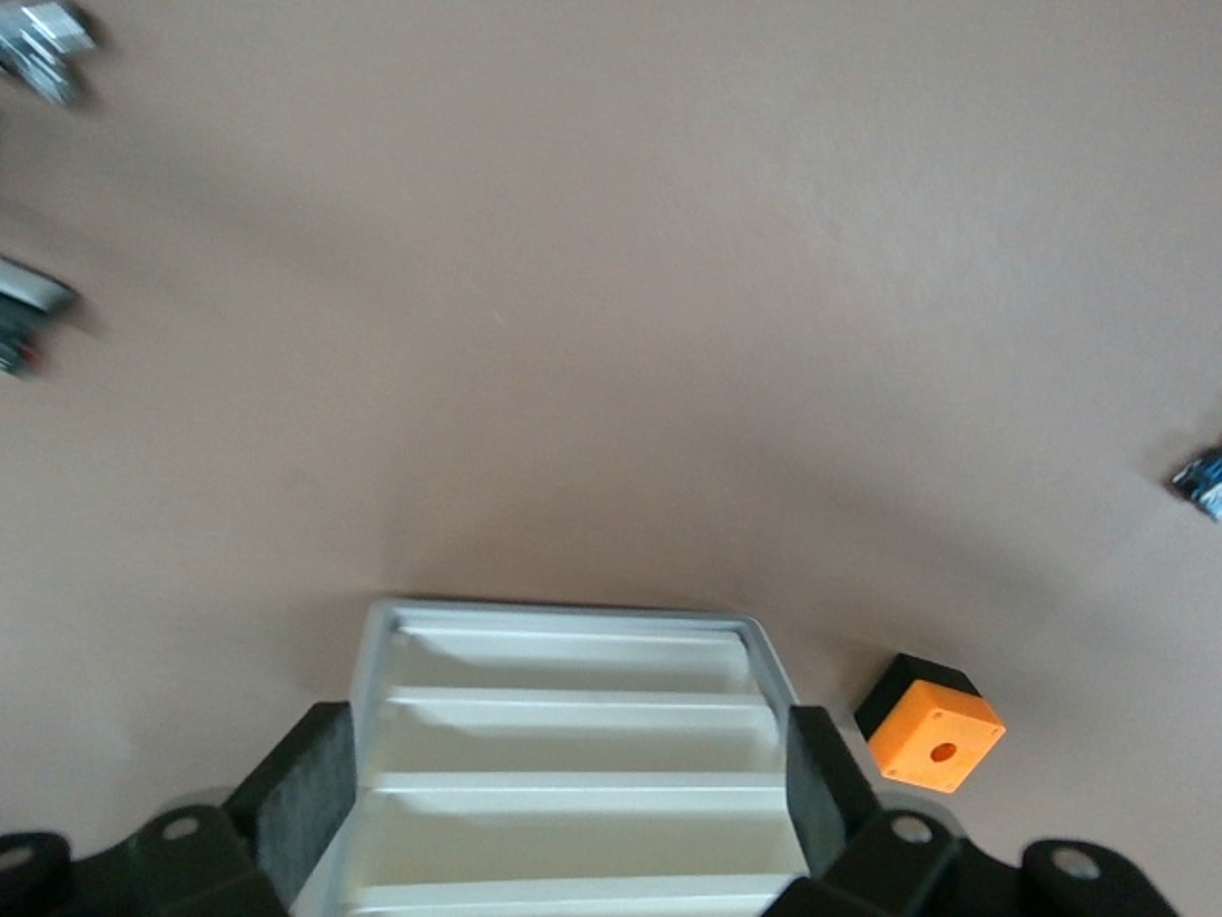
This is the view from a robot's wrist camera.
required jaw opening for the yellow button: 7.8 centimeters
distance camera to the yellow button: 56.4 centimeters
